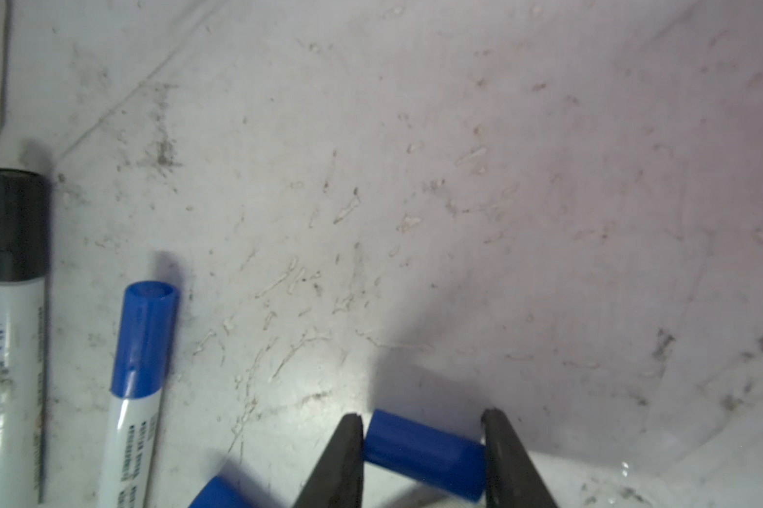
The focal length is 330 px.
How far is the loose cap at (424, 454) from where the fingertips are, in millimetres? Approx. 7 mm.
